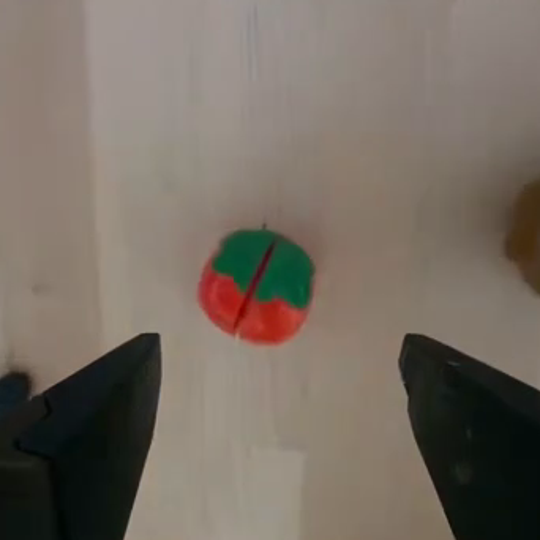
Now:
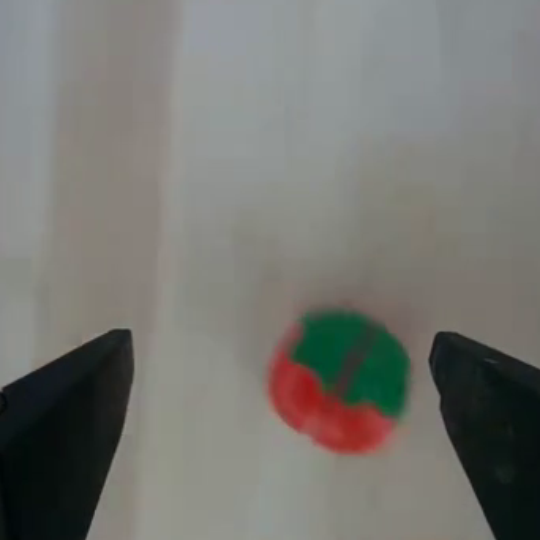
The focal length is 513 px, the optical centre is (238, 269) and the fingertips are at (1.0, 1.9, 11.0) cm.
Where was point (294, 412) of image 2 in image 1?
[222, 316]
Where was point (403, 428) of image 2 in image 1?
[312, 315]
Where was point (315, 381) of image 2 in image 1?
[235, 287]
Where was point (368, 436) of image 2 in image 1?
[285, 328]
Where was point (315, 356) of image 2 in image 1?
[232, 265]
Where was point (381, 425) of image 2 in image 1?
[294, 317]
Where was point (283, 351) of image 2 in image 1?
[207, 263]
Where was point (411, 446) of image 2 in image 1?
[324, 334]
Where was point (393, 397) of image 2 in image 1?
[302, 293]
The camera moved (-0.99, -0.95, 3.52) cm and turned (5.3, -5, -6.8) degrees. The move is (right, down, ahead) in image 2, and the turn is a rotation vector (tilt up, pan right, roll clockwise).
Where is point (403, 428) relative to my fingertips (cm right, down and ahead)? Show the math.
In image 1: (312, 315)
Lens distortion: small
Corrected for the turn = (312, 315) rotated by (-5.3, 5, 6.8) degrees = (351, 376)
Shift in x = 351 - 403 = -52 px
Pixels from centre = 351 - 238 = 113 px
Depth = (focal length * move right - pixels from centre * move ahead) / shift = (513 * (-0.99) - 113 * 3.52) / (-52) = (-507.87 - 397.76) / (-52) = -905.63 / (-52) = 17.4 cm
Right of the camera = (x - centre x) * depth / focal length = (403 - 238) * 17.4 / 513 = 5.6 cm
Down from the camera = (y - centre y) * depth / focal length = (428 - 269) * 17.4 / 513 = 5.4 cm
From the fingertips = (right, down, depth) - fingertips = (5.6, 5.4, 17.4) - (1.0, 1.9, 11.0) = (4.6, 3.5, 6.4) cm
Is that point where the fingertips would close? no
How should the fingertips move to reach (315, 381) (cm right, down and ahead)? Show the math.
In image 1: (235, 287)
Lens distortion: small
Corrected for the turn = (235, 287) rotated by (-5.3, 5, 6.8) degrees = (275, 337)
Shift in y = 337 - 381 = -44 px
Pixels from centre = 337 - 269 = 68 px
Depth = (focal length * move down - pixels from centre * move ahead) / shift = (513 * (-0.95) - 68 * 3.52) / (-44) = (-487.35 - 239.36) / (-44) = -726.71 / (-44) = 16.5 cm
Right of the camera = (x - centre x) * depth / focal length = (315 - 238) * 16.5 / 513 = 2.5 cm
Down from the camera = (y - centre y) * depth / focal length = (381 - 269) * 16.5 / 513 = 3.6 cm
From the fingertips = (right, down, depth) - fingertips = (2.5, 3.6, 16.5) - (1.0, 1.9, 11.0) = (1.5, 1.7, 5.5) cm
Is that point where the fingertips would close? no
